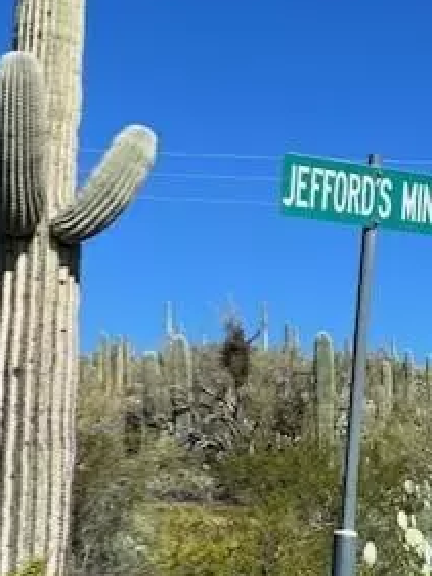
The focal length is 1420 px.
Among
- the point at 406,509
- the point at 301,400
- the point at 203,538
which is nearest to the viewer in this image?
the point at 203,538

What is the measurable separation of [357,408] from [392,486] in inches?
398

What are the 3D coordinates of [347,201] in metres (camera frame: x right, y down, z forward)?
(0.37, -0.24, 4.03)

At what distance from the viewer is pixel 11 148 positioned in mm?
6964

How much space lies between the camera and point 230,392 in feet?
89.5

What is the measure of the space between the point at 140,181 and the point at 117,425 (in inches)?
427

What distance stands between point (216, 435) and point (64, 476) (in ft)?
65.0

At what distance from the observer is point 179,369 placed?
28928mm

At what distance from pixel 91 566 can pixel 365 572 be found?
671 centimetres

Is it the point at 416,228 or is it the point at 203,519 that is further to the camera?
the point at 203,519

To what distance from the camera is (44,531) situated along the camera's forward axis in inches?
272

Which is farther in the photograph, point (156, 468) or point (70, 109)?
point (156, 468)

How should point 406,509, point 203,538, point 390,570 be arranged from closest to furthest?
point 203,538, point 390,570, point 406,509

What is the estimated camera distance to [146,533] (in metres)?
14.3

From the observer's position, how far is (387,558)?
1057 centimetres

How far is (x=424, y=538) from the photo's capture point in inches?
424

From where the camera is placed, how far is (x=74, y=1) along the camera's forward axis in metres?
7.55

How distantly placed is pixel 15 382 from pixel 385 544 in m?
4.97

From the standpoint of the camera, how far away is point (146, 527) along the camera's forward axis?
48.9ft

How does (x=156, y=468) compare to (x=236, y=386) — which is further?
(x=236, y=386)

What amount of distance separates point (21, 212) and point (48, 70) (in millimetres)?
852

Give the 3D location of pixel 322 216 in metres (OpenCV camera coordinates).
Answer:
(0.30, -0.20, 3.98)

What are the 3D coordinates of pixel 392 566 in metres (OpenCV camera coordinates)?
(1.27, 2.00, 10.26)
